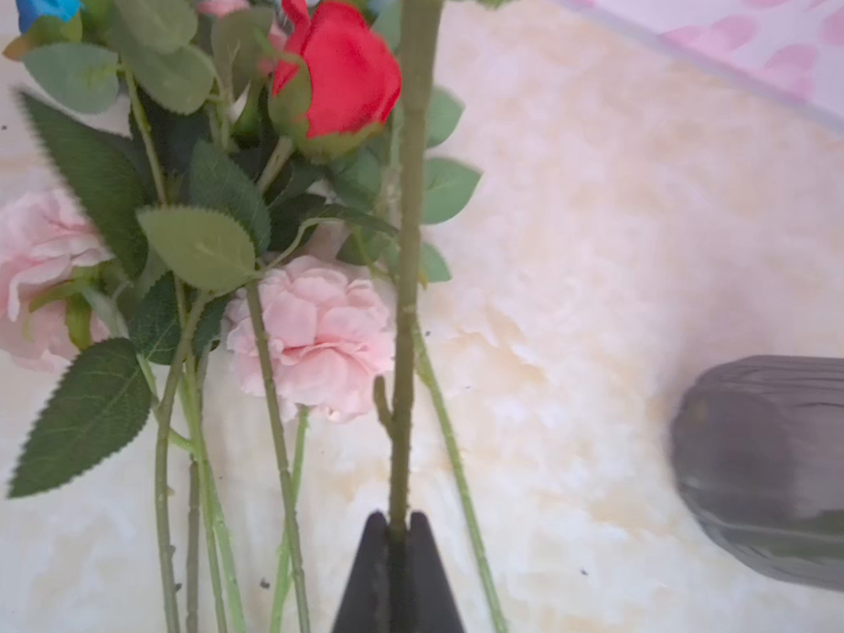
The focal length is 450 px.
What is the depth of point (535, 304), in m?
0.256
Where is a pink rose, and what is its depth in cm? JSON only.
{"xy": [35, 241], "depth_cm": 16.1}
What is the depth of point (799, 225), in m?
0.310
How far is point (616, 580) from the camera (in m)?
0.227
